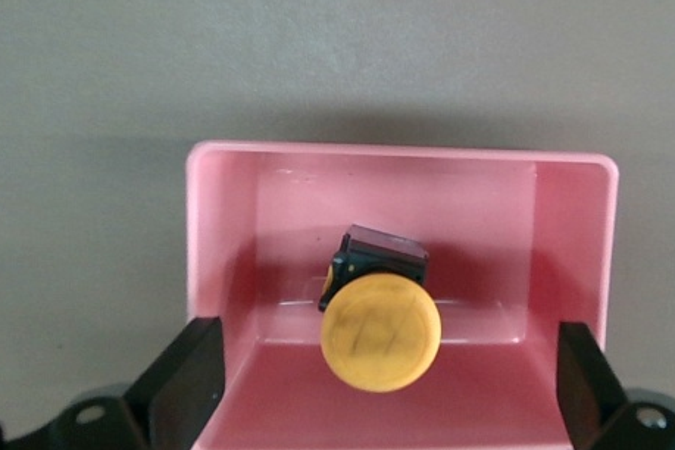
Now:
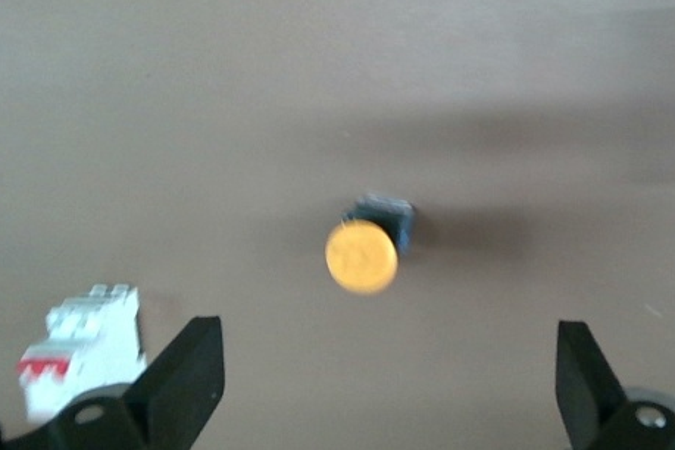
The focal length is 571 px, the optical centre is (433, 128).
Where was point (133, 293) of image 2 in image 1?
out of view
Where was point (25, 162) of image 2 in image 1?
out of view
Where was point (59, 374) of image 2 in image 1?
out of view
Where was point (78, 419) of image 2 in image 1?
on the gripper
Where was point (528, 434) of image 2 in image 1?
out of view
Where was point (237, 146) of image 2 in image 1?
out of view
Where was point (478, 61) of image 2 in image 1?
out of view
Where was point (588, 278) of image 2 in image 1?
out of view
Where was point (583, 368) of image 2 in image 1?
on the gripper
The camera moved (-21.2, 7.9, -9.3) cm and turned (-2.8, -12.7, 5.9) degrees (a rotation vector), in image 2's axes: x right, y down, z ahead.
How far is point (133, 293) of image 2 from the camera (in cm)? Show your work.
In image 1: out of view, so can't triangulate
Depth by eye ≈ 40.8 cm
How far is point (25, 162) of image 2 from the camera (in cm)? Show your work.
In image 1: out of view, so can't triangulate
Depth by eye ≈ 41.3 cm
